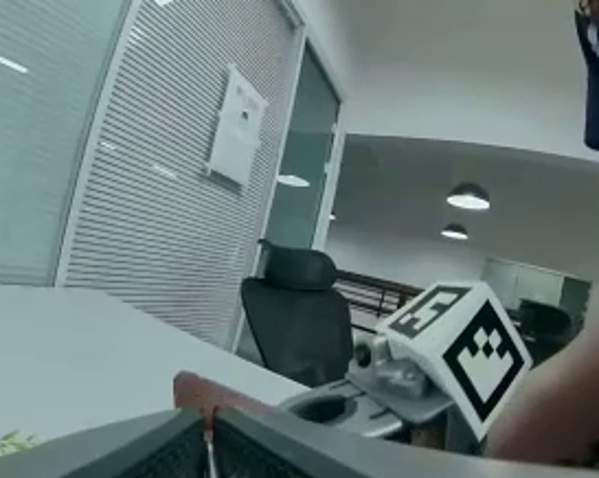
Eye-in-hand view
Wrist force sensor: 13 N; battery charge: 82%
**what depth is the spot at pixel (176, 277) at**
1186 mm.

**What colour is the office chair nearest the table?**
The chair is black.

**i need the depth for the dark office chair at (295, 310)**
1020 mm.

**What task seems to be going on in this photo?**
Handling a hand-held gripper with markers

**Is the camera more than 500 mm away from the spot at pixel (209, 187)? Reply YES or NO.**
YES.

**What's the camera depth reading for the spot at pixel (187, 84)?**
1083 mm.

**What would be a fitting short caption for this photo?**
Gripper's tilted view of an office

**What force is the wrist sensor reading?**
The wrist force sensor reads 13 N.

